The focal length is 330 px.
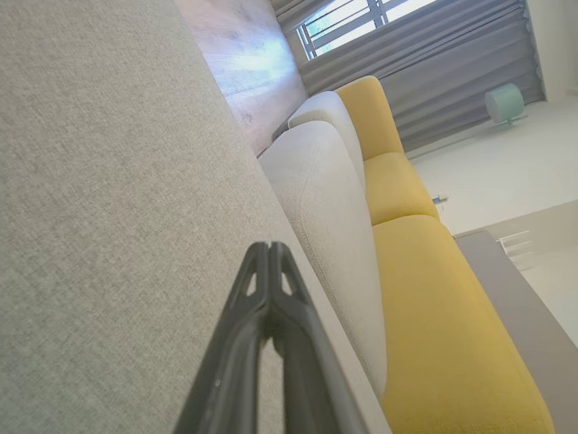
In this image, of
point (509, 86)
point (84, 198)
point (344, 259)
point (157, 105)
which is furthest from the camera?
point (509, 86)

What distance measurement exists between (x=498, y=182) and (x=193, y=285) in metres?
2.520

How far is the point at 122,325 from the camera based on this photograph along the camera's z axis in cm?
14.4

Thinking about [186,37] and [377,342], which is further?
[377,342]

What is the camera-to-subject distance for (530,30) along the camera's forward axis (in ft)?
9.949

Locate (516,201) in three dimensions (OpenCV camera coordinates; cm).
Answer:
(129.4, -8.9, 196.4)

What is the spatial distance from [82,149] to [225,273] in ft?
0.385

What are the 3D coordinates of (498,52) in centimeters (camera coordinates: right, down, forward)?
(192.1, -151.5, 315.8)

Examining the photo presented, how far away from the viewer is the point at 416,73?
3312mm

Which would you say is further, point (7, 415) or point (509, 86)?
point (509, 86)

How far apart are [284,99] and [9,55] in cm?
240.1

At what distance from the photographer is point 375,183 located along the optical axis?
2.196m

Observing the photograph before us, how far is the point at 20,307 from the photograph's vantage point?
10.9 centimetres

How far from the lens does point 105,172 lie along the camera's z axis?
163 millimetres

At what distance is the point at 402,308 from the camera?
111.9cm

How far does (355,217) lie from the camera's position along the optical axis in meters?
1.019

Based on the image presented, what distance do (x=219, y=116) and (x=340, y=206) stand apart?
0.581 metres

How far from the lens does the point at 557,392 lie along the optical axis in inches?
39.46

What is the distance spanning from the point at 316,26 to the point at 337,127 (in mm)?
2205

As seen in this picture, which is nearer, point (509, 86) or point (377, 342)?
point (377, 342)

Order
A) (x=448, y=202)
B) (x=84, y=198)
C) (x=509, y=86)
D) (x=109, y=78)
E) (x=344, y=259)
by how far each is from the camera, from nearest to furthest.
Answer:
1. (x=84, y=198)
2. (x=109, y=78)
3. (x=344, y=259)
4. (x=448, y=202)
5. (x=509, y=86)

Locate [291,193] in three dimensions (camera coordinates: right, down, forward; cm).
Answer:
(0.5, -4.8, 69.2)

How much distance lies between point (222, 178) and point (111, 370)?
0.576ft
